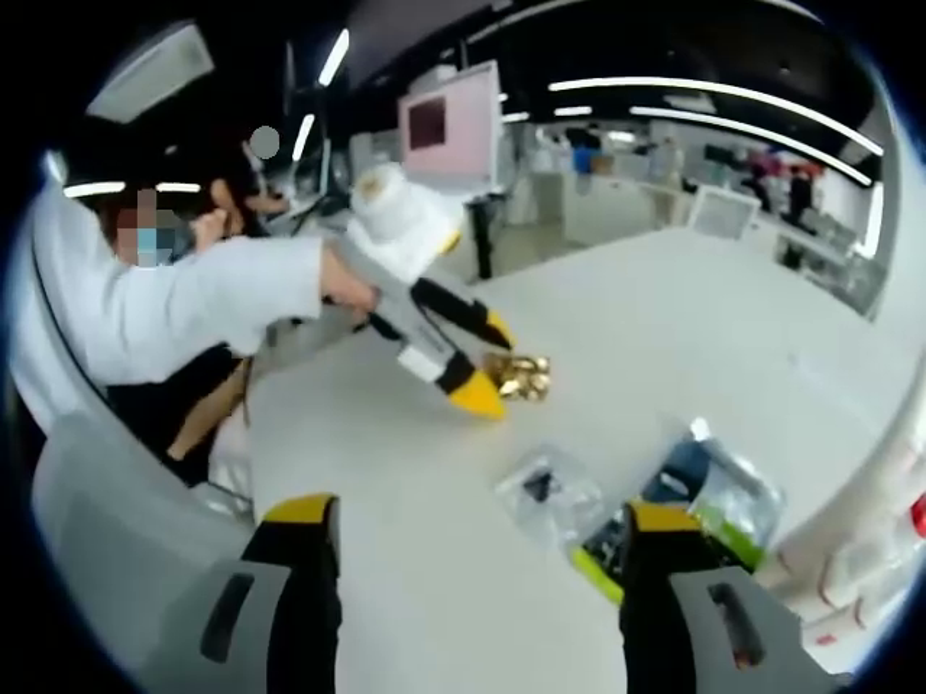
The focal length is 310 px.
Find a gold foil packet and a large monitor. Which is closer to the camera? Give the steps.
Gold foil packet: pixel (518, 376), depth ≈ 27.3 cm
Large monitor: pixel (449, 122), depth ≈ 45.1 cm
Comparison: 27.3 < 45.1
Closer to the camera: gold foil packet
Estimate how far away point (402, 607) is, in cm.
13.6
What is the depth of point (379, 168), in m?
0.15
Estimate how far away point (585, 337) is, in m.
0.34
